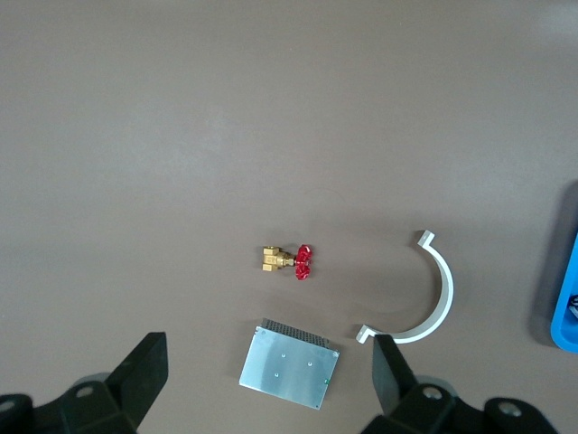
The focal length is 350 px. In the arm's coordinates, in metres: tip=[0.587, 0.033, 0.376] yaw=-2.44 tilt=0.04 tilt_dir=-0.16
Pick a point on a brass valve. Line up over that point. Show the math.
Brass valve: pixel (286, 260)
Going straight down, the gripper lands at: (292, 246)
Error right in the image ≈ -0.007 m
Error up in the image ≈ -0.018 m
Image right, in the arm's axes = (cos(yaw), sin(yaw)) = (cos(-2.44), sin(-2.44)) = (-0.764, -0.645)
Image up, in the arm's axes = (-sin(yaw), cos(yaw)) = (0.645, -0.764)
Move = error right · image right + error up · image up = -0.007 · (-0.764, -0.645) + (-0.018) · (0.645, -0.764) = (-0.006, 0.018) m
Goal = tip + move = (0.587, 0.033) + (-0.006, 0.018) = (0.581, 0.051) m
Length of the move = √((-0.006)² + 0.018²) = 0.019 m
Lined up to begin with (within 0.02 m)? 0.019 < 0.02, so yes
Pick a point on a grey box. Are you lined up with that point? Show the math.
Grey box: pixel (289, 364)
Going straight down, the gripper lands at: (292, 246)
Error right in the image ≈ -0.007 m
Error up in the image ≈ -0.174 m
Image right, in the arm's axes = (cos(yaw), sin(yaw)) = (cos(-2.44), sin(-2.44)) = (-0.764, -0.645)
Image up, in the arm's axes = (-sin(yaw), cos(yaw)) = (0.645, -0.764)
Move = error right · image right + error up · image up = -0.007 · (-0.764, -0.645) + (-0.174) · (0.645, -0.764) = (-0.107, 0.137) m
Goal = tip + move = (0.587, 0.033) + (-0.107, 0.137) = (0.480, 0.170) m
Length of the move = √((-0.107)² + 0.137²) = 0.174 m
Lined up (within 0.02 m)? 0.174 ≥ 0.02, so no
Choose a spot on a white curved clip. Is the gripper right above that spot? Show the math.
White curved clip: pixel (447, 287)
Going straight down, the gripper lands at: (292, 246)
Error right in the image ≈ 0.232 m
Error up in the image ≈ -0.065 m
Image right, in the arm's axes = (cos(yaw), sin(yaw)) = (cos(-2.44), sin(-2.44)) = (-0.764, -0.645)
Image up, in the arm's axes = (-sin(yaw), cos(yaw)) = (0.645, -0.764)
Move = error right · image right + error up · image up = 0.232 · (-0.764, -0.645) + (-0.065) · (0.645, -0.764) = (-0.219, -0.100) m
Goal = tip + move = (0.587, 0.033) + (-0.219, -0.100) = (0.368, -0.067) m
Length of the move = √((-0.219)² + (-0.100)²) = 0.241 m
Lined up (within 0.02 m)? 0.241 ≥ 0.02, so no
